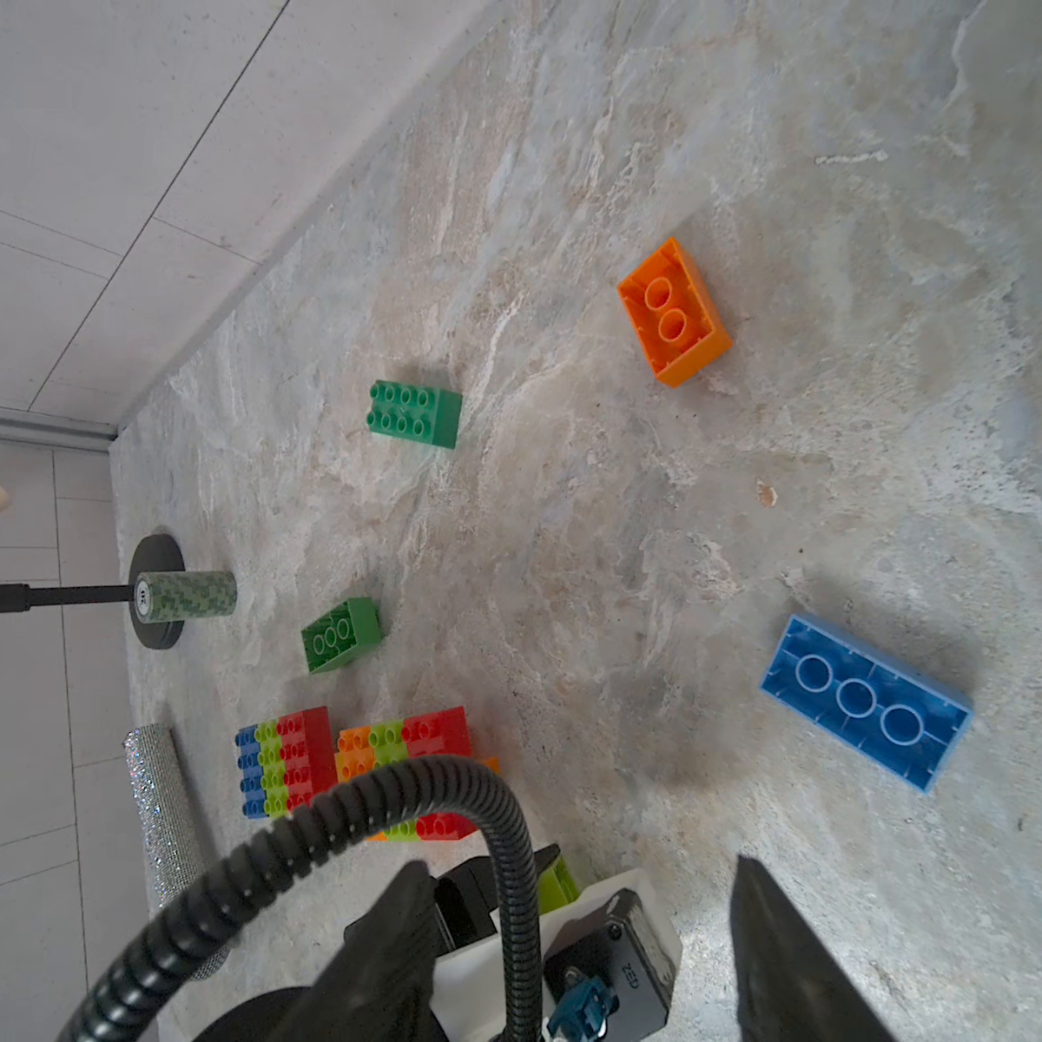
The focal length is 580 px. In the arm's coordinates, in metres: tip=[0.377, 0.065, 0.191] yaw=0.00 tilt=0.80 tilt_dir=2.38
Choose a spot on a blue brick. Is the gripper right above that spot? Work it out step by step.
Blue brick: at (897, 714)
Spot straight below the gripper: (823, 715)
Offset right in the picture ≈ 0.025 m
Offset up in the picture ≈ 0.004 m
Picture right, in the arm's axes = (cos(yaw), sin(yaw)) = (cos(0.00), sin(0.00)) = (1.000, 0.000)
Picture up, in the arm's axes = (-sin(yaw), cos(yaw)) = (0.000, 1.000)
Move = offset right * picture right + offset up * picture up = 0.025 * (1.000, 0.000) + 0.004 * (0.000, 1.000) = (0.025, 0.004) m
New position = tip + move = (0.377, 0.065) + (0.025, 0.004) = (0.402, 0.069) m
Length of the move = sqrt(0.025^2 + 0.004^2) = 0.025 m
Lined up (within 0.02 m)? 0.025 >= 0.02, so no
